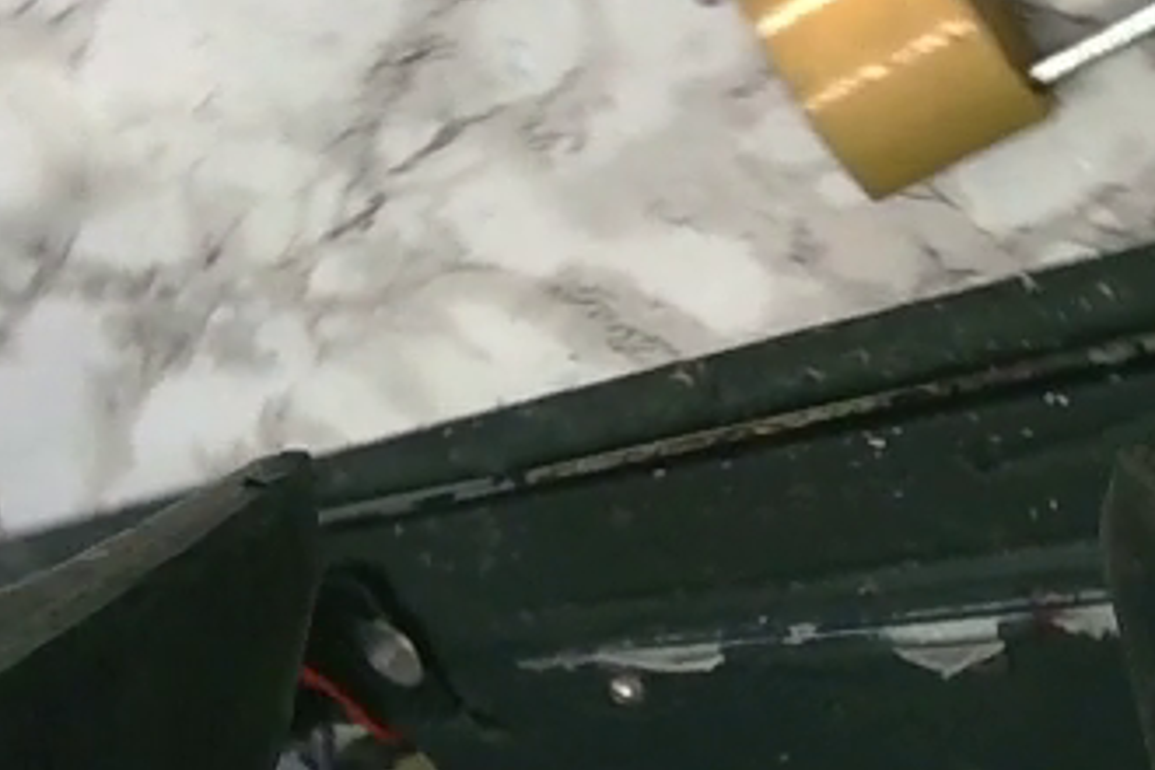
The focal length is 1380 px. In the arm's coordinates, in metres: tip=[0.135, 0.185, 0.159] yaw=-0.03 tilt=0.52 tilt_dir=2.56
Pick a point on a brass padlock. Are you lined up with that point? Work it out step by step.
Brass padlock: pixel (887, 26)
Spot straight below the gripper: (1094, 4)
Error right in the image ≈ -0.035 m
Error up in the image ≈ -0.003 m
Image right, in the arm's axes = (cos(yaw), sin(yaw)) = (cos(-0.03), sin(-0.03)) = (1.000, -0.030)
Image up, in the arm's axes = (-sin(yaw), cos(yaw)) = (0.030, 1.000)
Move = error right × image right + error up × image up = -0.035 × (1.000, -0.030) + (-0.003) × (0.030, 1.000) = (-0.035, -0.002) m
Goal = tip + move = (0.135, 0.185) + (-0.035, -0.002) = (0.100, 0.183) m
Distance to move = √((-0.035)² + (-0.002)²) = 0.035 m
Lined up (within 0.02 m)? 0.035 ≥ 0.02, so no
